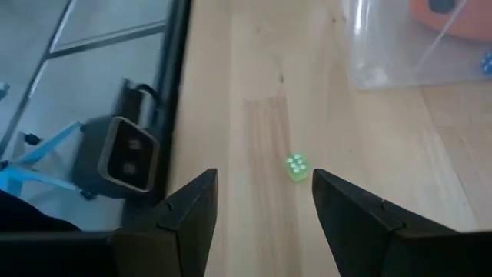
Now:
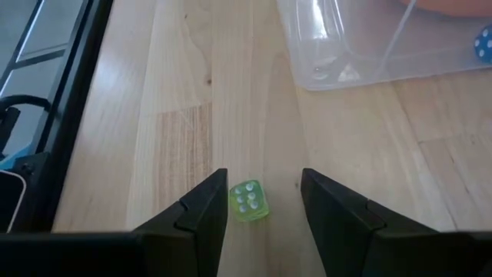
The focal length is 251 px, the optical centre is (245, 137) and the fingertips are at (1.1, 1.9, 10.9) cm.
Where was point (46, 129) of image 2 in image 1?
[155, 112]
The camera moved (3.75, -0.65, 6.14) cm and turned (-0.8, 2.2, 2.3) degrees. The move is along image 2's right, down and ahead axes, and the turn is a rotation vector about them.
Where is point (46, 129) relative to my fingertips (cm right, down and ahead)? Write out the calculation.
In image 1: (155, 112)
Lens distortion: small
With the camera's turn undone = (155, 112) rotated by (0.8, -2.2, -2.3) degrees = (143, 112)
Shift in x = 143 − 46 = 97 px
Pixels from centre = 143 − 245 = -102 px
Depth = (focal length × move right − pixels from centre × move ahead) ÷ shift = (251 × 3.75 − (-102) × 6.14) ÷ 97 = (941.25 − (-626.28)) ÷ 97 = 1567.53 ÷ 97 = 16.2 cm
Right of the camera ≈ -13.0 cm
Down from the camera ≈ -0.5 cm
From the fingertips = (right, down, depth) − fingertips = (-13.0, -0.5, 16.2) − (1.1, 1.9, 10.9) = (-14.1, -2.4, 5.3) cm
If I closed now, would that point be between the fingertips? no
